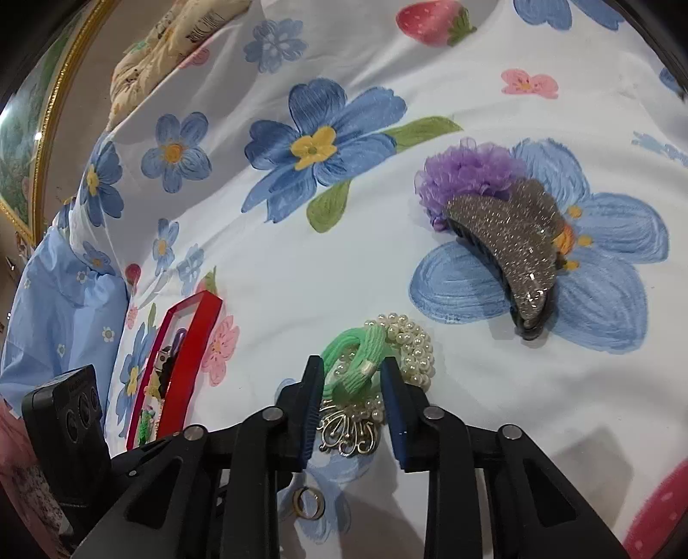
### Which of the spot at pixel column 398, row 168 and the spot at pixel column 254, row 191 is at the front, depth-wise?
The spot at pixel column 398, row 168.

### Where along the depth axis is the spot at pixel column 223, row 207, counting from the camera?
0.420 meters.

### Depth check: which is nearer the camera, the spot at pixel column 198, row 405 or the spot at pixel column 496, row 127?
The spot at pixel column 496, row 127.

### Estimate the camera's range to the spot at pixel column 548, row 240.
0.094 meters.

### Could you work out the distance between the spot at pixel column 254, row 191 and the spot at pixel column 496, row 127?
0.355 meters.

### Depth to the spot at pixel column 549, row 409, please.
0.083 meters.

